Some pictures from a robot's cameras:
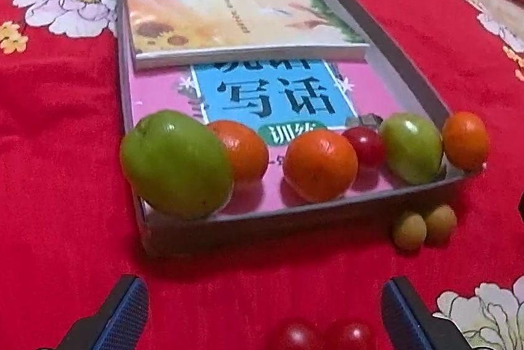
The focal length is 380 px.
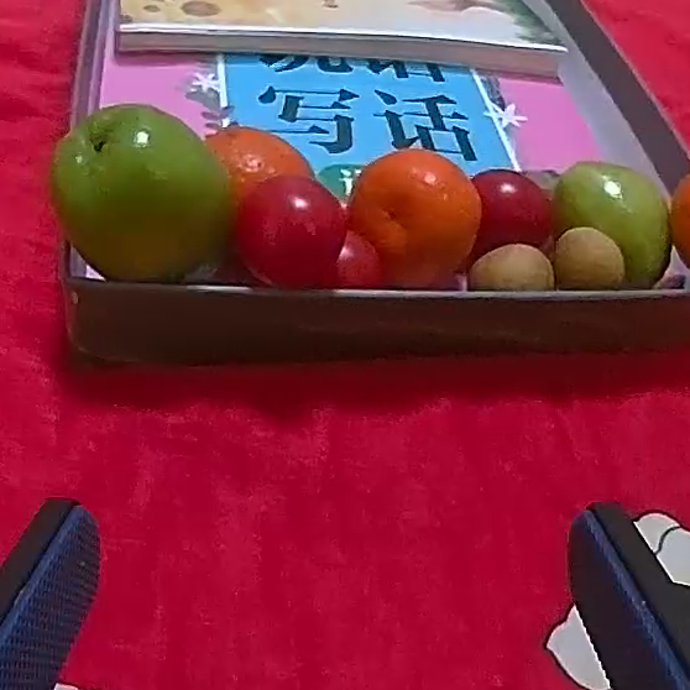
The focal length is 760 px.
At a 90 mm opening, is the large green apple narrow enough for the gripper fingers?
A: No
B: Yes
B
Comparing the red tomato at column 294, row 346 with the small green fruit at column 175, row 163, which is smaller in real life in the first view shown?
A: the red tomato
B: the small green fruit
A
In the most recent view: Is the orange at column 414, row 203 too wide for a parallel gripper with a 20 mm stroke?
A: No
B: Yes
B
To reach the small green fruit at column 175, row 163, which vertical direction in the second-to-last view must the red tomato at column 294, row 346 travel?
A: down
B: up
B
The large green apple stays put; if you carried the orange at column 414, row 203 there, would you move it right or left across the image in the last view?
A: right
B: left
B
